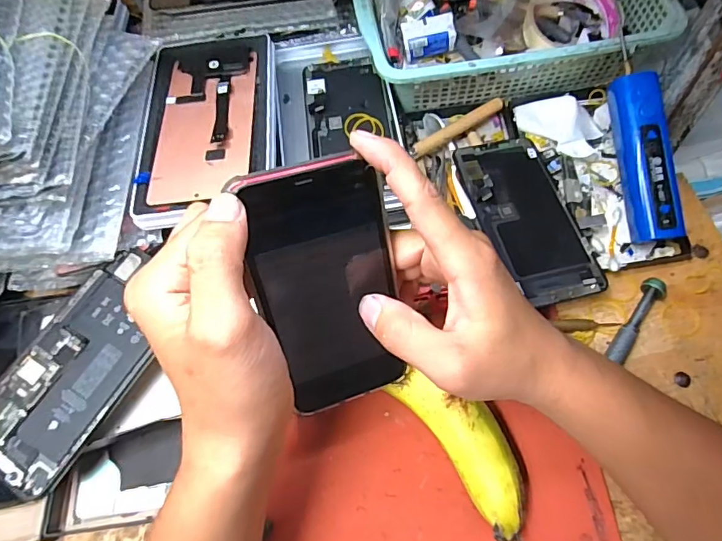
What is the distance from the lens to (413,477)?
1.059ft

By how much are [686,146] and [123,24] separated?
23.12 inches

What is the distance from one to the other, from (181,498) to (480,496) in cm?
16.3

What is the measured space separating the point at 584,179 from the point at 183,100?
34.1cm

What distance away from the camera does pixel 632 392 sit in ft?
0.839

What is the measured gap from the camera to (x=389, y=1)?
16.63 inches

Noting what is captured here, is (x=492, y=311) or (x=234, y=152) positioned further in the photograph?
(x=234, y=152)

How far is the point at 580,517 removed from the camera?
298mm

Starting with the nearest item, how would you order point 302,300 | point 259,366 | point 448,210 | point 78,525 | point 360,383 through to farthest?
point 259,366 → point 448,210 → point 302,300 → point 360,383 → point 78,525

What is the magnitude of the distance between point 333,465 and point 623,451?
0.178m

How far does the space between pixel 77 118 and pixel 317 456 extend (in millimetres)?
277

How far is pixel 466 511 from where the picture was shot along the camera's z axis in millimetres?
310

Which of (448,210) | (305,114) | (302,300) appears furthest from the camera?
(305,114)

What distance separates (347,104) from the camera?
42.1 cm

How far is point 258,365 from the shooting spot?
0.706 feet

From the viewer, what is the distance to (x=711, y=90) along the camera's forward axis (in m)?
0.323

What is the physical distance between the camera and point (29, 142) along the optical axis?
29.9 cm

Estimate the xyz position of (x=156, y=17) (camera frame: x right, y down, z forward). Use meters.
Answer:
(-0.177, -0.223, 0.435)

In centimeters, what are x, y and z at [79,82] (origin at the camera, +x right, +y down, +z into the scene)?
(-19.0, -12.9, 34.5)

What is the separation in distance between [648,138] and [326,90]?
269mm

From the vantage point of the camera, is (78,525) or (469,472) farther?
(78,525)

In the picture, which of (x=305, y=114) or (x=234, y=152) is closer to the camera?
(x=234, y=152)

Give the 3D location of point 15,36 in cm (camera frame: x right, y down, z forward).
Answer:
(-22.0, -15.1, 32.6)
